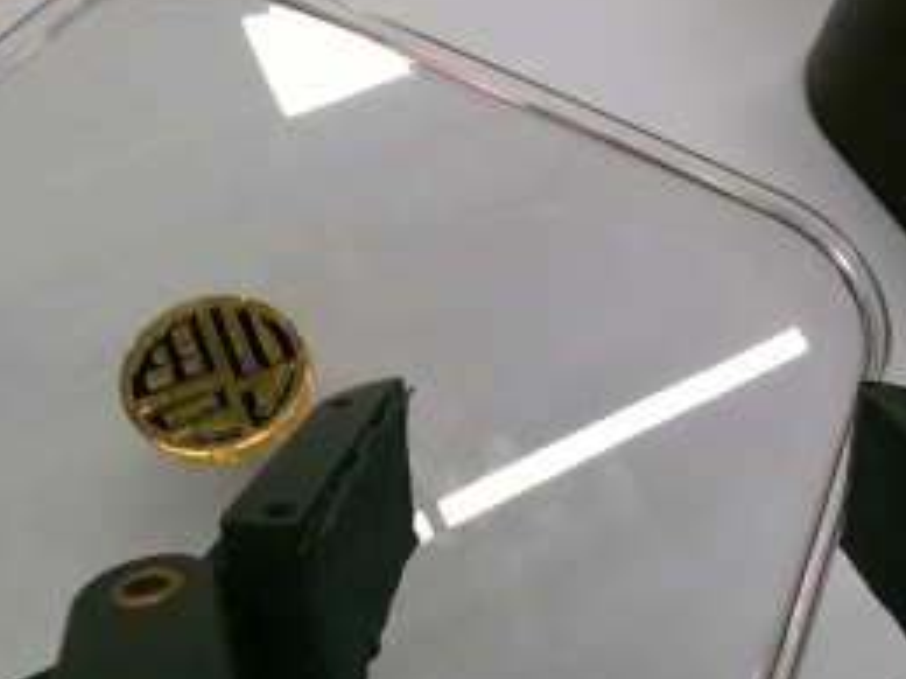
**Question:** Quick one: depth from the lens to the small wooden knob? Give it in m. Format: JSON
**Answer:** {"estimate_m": null}

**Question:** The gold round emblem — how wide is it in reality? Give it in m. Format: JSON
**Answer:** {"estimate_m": 0.032}

